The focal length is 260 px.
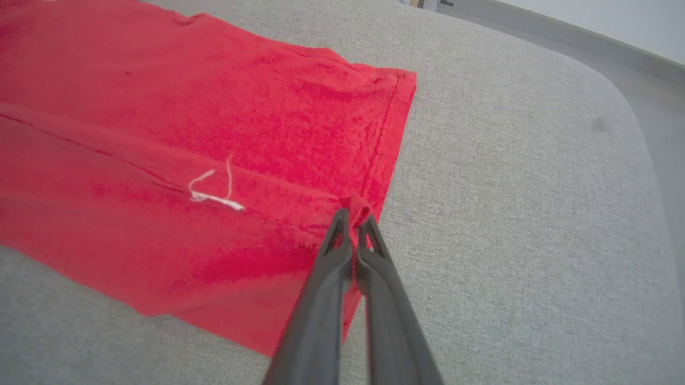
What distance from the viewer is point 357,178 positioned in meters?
0.188

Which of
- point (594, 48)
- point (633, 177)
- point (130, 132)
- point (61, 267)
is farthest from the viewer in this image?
point (594, 48)

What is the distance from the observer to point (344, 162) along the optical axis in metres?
0.193

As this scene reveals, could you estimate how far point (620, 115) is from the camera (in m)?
0.270

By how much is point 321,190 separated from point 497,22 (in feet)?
3.250

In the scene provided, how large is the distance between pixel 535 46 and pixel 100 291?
1.497 feet

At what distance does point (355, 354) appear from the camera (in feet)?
0.503

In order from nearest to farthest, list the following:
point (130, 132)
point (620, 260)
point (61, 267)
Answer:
point (61, 267)
point (130, 132)
point (620, 260)

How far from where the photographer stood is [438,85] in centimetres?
24.0

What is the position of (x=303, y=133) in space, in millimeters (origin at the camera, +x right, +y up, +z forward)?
(-30, 44, 199)

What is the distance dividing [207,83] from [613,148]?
1.209 ft

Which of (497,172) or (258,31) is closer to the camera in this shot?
(497,172)

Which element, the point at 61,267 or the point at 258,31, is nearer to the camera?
the point at 61,267

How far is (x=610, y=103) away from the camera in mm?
274

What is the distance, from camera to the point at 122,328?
148mm

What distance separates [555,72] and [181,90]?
362 millimetres

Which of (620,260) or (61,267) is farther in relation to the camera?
(620,260)

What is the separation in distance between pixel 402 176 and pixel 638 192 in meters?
0.228

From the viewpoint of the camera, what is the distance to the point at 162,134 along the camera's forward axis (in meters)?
0.181

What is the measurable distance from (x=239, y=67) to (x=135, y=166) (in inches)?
4.32

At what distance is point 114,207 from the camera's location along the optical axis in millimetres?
159

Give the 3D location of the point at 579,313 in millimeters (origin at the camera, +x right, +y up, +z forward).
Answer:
(164, -84, 180)

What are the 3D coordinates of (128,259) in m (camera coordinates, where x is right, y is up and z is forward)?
(-0.127, -0.039, 0.153)
